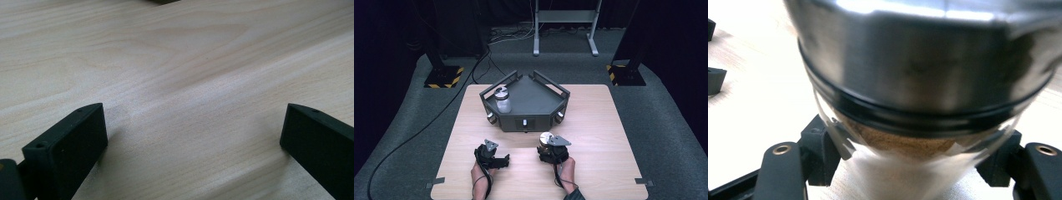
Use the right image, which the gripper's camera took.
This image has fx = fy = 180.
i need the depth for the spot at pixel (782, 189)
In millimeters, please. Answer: Estimated at 49 millimeters.
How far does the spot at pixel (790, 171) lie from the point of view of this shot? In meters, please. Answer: Around 0.056 meters.
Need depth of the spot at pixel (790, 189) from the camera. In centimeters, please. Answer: The spot at pixel (790, 189) sits about 5.0 centimeters away.
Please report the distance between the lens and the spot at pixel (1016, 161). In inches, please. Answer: Approximately 2.8 inches.
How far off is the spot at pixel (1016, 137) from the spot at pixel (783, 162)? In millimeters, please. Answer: Close to 88 millimeters.
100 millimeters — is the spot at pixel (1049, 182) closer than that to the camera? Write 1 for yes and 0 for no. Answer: 1
